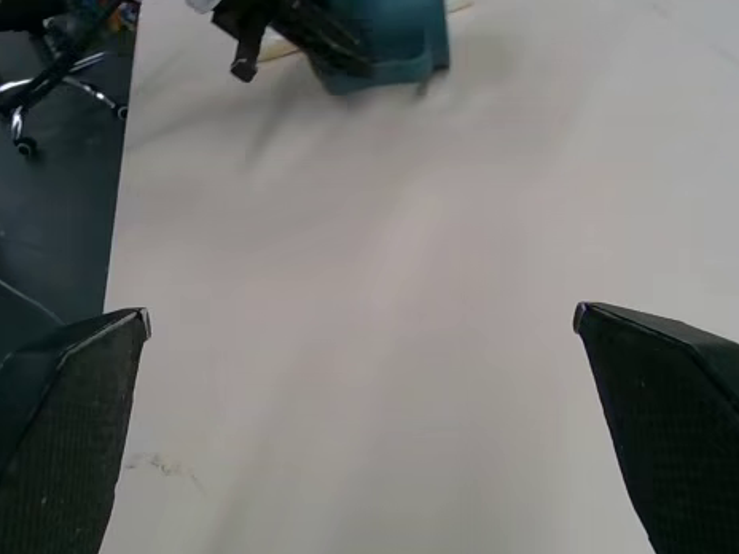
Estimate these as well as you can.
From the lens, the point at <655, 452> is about 0.082 m away.
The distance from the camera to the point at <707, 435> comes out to 0.071 m.
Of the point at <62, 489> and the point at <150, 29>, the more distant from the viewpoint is the point at <150, 29>.
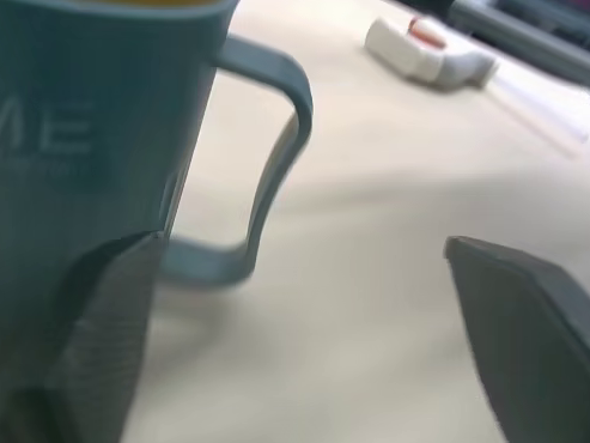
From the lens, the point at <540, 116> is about 0.459 m away.
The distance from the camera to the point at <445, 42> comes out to 0.452 m.
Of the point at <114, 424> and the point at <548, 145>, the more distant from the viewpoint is the point at <548, 145>.
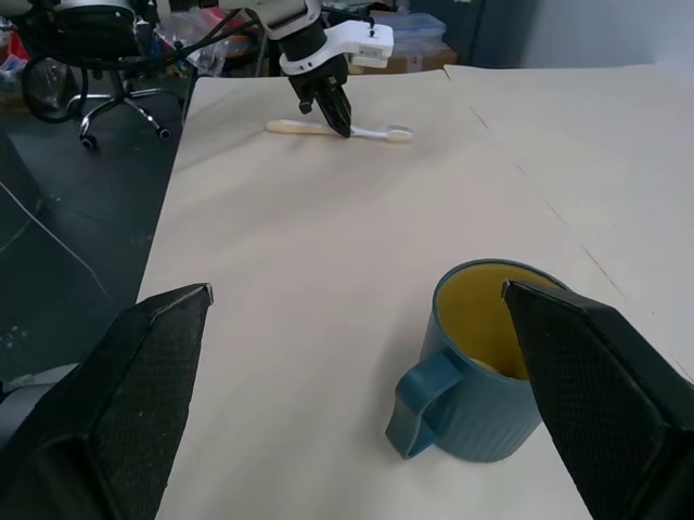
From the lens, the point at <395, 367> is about 0.289 m away.
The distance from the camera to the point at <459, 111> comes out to 0.589 m.
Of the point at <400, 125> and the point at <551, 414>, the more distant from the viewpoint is the point at <400, 125>.
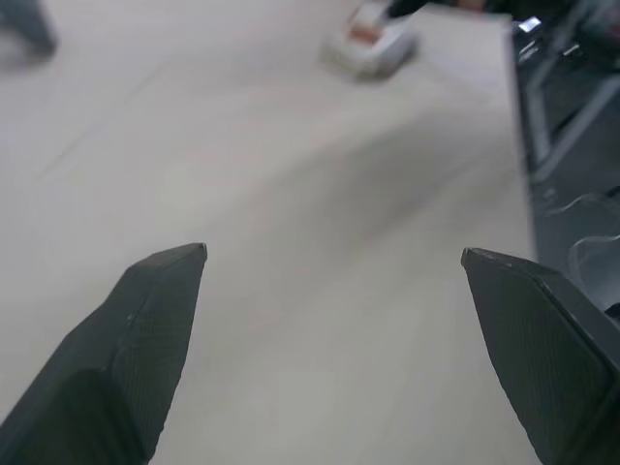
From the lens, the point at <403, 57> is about 0.477 m away.
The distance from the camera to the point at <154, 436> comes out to 0.068 m.
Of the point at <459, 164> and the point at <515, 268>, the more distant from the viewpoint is the point at <459, 164>.
